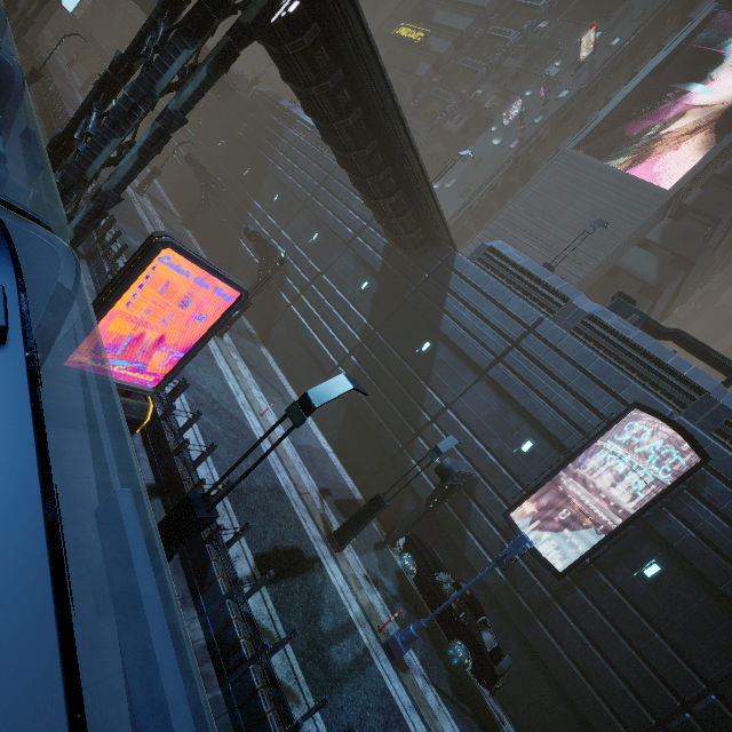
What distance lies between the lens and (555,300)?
16.8 metres

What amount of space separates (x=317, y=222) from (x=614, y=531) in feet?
76.4

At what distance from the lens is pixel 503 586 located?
555 inches

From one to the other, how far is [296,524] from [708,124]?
57.4 meters

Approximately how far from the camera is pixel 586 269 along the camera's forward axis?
27.0 metres

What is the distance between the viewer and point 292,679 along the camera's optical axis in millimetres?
7840

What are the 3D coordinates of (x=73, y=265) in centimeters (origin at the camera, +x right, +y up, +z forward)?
(-1075, 368, 1346)

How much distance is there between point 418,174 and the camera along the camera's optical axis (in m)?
15.9

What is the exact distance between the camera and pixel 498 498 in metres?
15.1

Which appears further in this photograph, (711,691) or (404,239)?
(404,239)

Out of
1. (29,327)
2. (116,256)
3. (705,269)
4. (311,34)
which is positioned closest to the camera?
(29,327)

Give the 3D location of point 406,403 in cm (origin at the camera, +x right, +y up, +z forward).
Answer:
(201, -184, 1809)

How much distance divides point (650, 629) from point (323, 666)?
1095cm

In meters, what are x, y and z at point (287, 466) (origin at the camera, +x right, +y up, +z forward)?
(-3.09, -3.94, 14.42)

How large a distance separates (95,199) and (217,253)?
1953cm

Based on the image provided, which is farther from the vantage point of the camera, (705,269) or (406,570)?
(705,269)

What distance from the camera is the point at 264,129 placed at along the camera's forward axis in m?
31.2

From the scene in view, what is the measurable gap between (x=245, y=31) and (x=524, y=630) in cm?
2119

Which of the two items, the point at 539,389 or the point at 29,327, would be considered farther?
the point at 539,389

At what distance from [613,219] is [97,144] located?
31.3m

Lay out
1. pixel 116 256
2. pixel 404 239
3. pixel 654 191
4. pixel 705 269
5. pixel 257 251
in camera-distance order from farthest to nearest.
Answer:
1. pixel 705 269
2. pixel 654 191
3. pixel 257 251
4. pixel 404 239
5. pixel 116 256

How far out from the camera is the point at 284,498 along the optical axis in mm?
12648

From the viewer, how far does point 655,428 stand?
13.6 metres
